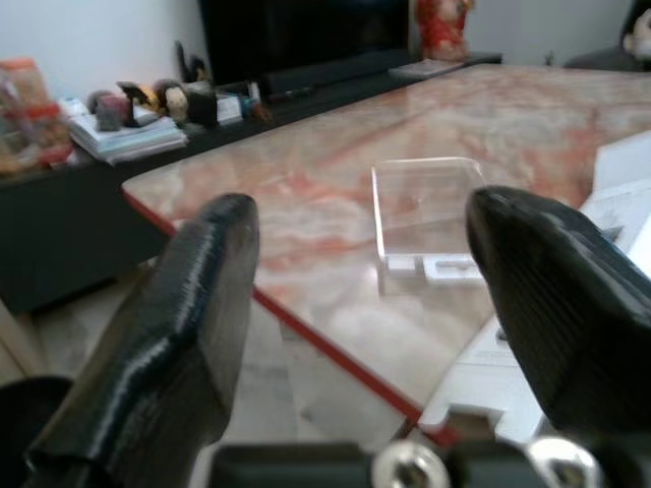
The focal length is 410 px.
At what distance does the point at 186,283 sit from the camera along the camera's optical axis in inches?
2.44

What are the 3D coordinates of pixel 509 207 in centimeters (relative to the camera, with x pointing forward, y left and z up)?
(8.0, -3.6, 0.6)

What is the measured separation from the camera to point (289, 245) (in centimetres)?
34.0

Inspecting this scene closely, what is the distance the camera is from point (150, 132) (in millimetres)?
1097

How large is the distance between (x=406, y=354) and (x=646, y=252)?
0.145 meters

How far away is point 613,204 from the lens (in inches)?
12.39

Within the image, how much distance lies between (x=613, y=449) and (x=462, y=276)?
0.739ft

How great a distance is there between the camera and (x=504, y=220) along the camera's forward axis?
80mm

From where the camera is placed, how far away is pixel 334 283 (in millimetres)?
291

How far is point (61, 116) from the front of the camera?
1.181 meters

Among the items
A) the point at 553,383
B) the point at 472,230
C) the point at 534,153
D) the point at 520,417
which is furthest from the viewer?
the point at 534,153

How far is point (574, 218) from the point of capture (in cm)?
7.1

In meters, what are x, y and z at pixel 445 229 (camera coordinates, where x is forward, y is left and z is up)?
(0.340, -0.102, 0.009)

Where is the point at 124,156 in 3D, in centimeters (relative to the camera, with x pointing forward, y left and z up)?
(106.7, 50.3, 21.7)

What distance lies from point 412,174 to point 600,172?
169 mm

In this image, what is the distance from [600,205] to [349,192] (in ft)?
0.705

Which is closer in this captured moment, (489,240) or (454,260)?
(489,240)

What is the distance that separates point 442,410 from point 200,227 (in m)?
0.156

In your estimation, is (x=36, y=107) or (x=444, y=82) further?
(x=36, y=107)

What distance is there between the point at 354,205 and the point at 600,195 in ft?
0.687

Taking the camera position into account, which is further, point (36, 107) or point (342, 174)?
point (36, 107)

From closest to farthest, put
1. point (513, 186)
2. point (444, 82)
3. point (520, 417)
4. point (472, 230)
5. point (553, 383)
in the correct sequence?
point (553, 383) < point (472, 230) < point (520, 417) < point (513, 186) < point (444, 82)

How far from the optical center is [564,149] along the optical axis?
0.469 metres
